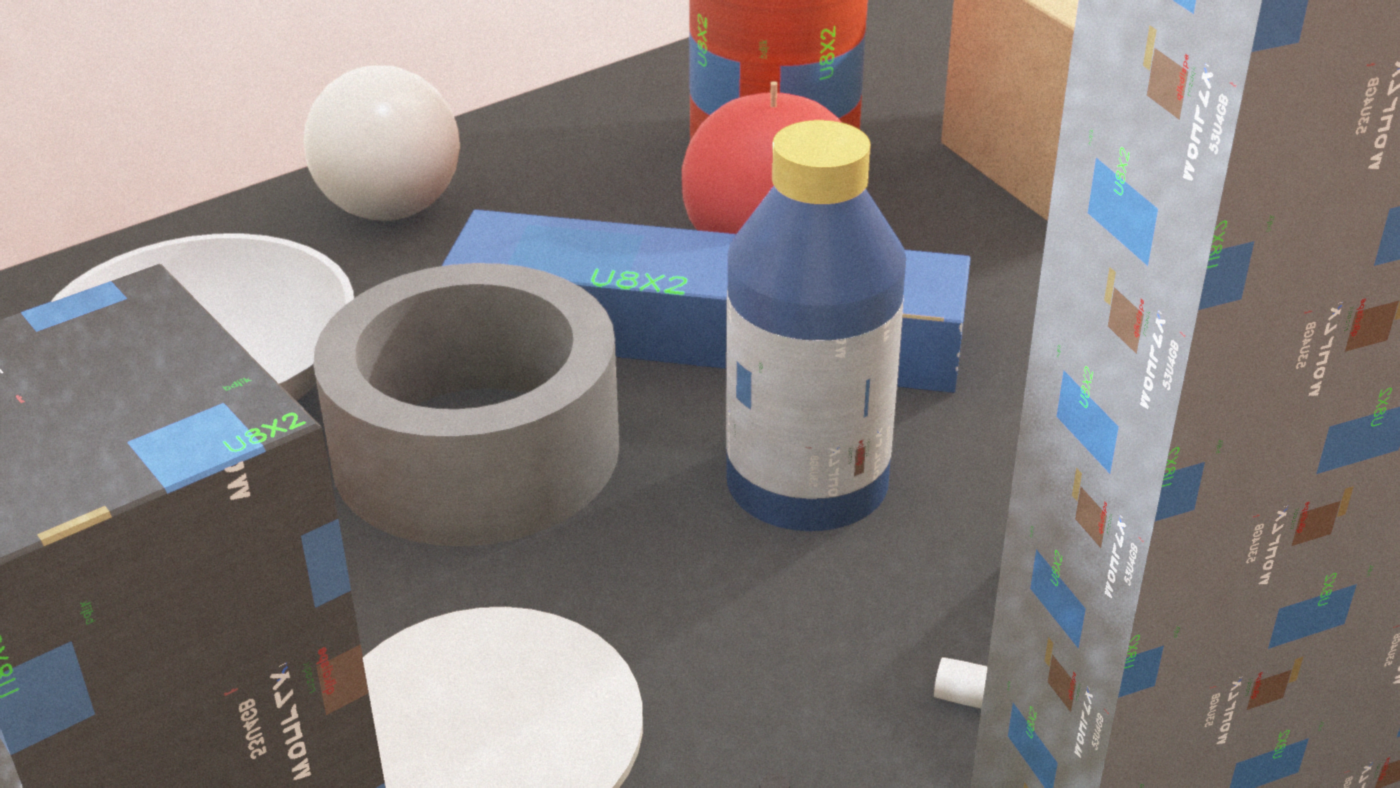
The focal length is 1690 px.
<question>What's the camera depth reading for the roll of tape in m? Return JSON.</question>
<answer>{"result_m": 0.555}</answer>
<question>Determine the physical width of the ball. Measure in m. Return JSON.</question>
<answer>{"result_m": 0.065}</answer>
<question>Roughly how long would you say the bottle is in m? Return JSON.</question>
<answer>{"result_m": 0.141}</answer>
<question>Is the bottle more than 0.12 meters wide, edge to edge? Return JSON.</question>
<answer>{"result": false}</answer>
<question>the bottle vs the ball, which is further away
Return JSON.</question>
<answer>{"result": "ball"}</answer>
